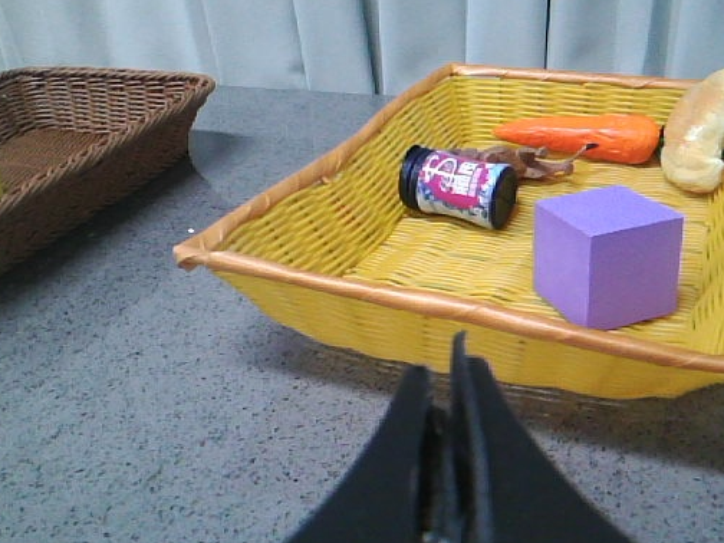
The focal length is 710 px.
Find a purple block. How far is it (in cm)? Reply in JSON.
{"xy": [605, 243], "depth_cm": 37.2}
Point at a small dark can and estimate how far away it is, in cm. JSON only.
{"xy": [446, 183], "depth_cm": 50.7}
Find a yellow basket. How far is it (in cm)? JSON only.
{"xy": [378, 293], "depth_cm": 32.5}
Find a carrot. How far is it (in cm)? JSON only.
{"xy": [625, 138], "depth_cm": 59.1}
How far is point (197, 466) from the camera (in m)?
0.34
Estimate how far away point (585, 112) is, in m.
0.63
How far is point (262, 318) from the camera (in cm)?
44.1
